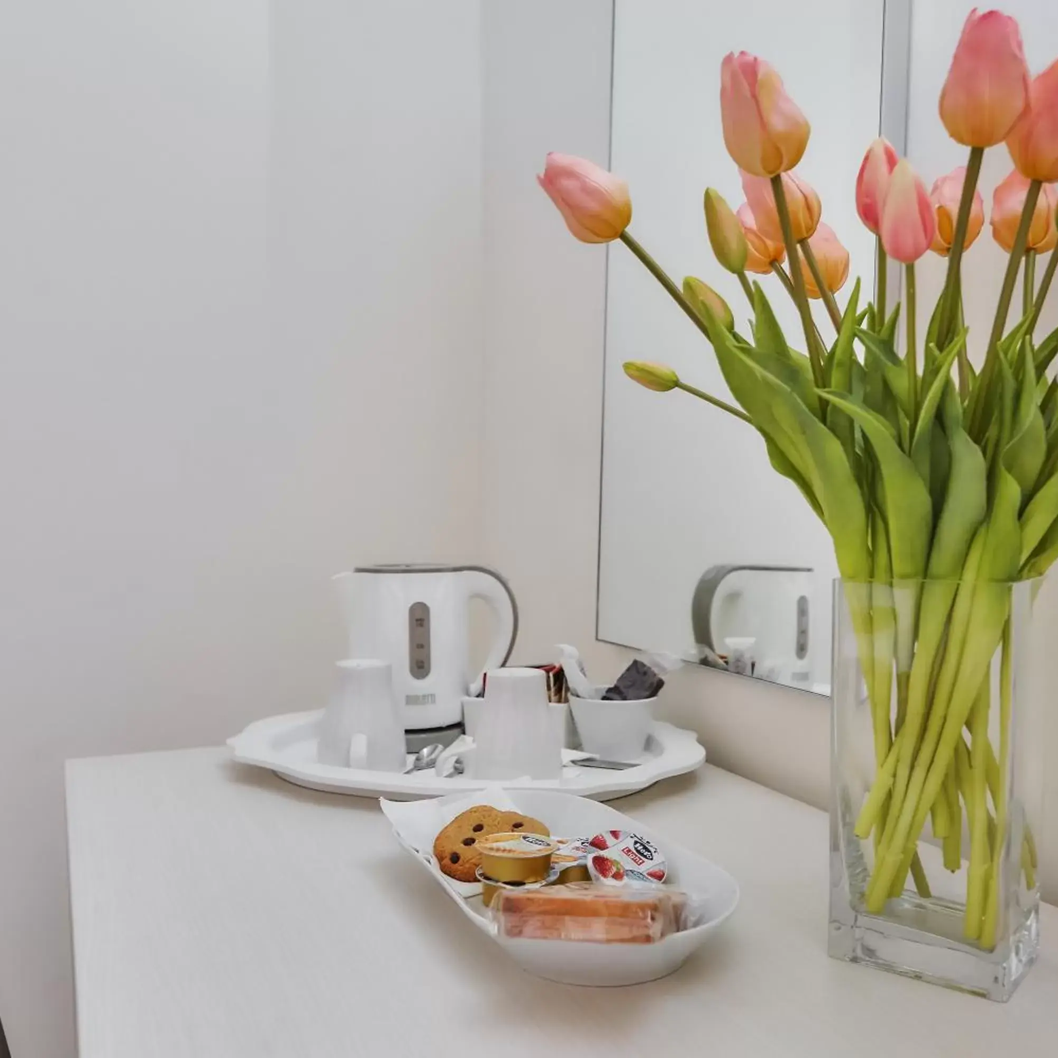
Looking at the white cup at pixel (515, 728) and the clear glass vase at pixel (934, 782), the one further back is the white cup.
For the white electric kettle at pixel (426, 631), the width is 15.4 centimeters.
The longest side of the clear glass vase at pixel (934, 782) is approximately 20.5 centimeters.
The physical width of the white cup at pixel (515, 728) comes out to 8.1 centimeters.
